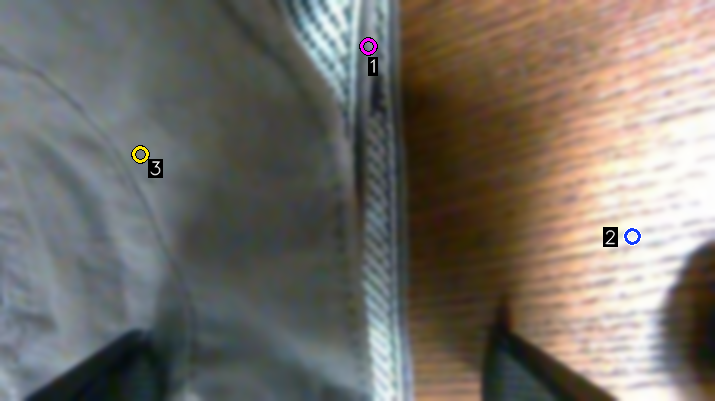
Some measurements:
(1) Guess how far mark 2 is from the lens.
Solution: ~8.5 centimetres
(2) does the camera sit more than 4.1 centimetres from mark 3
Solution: yes
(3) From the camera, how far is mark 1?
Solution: ~8.3 centimetres
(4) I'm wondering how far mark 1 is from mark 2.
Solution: ~5.4 centimetres
